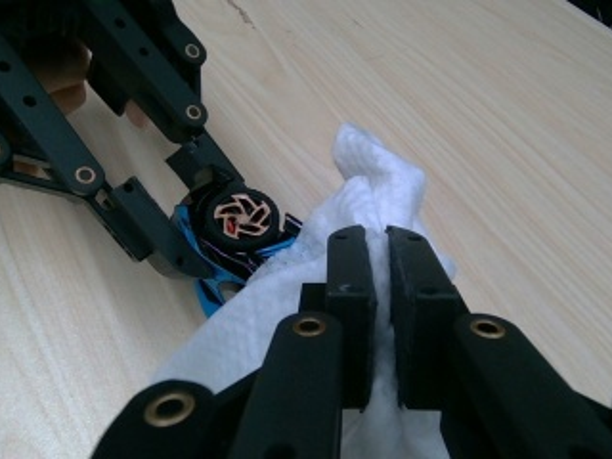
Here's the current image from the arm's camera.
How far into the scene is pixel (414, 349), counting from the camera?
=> Its depth is about 7 centimetres.
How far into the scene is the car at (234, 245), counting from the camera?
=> Its depth is about 13 centimetres.
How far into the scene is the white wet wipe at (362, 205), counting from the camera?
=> Its depth is about 10 centimetres.
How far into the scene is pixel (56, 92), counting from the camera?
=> Its depth is about 17 centimetres.
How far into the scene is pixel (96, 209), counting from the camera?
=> Its depth is about 13 centimetres.
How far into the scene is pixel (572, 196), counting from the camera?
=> Its depth is about 24 centimetres.
